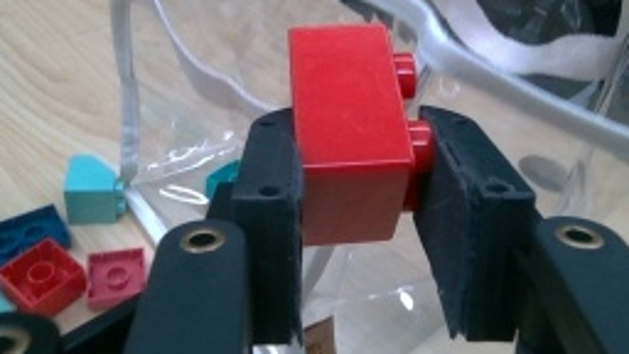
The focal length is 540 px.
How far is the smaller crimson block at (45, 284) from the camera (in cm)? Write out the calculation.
Real size ≈ 3.7 cm
Edge pixels: (21, 253), (62, 306)
Size in pixels = √((62 - 21)² + (306 - 253)²) = 67 px
Distance from the camera = focal length × real size / size in pixels = 540 × 3.7 / 67 = 29.8 cm
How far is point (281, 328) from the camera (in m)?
0.077
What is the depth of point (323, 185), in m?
0.093
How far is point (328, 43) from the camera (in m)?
0.113
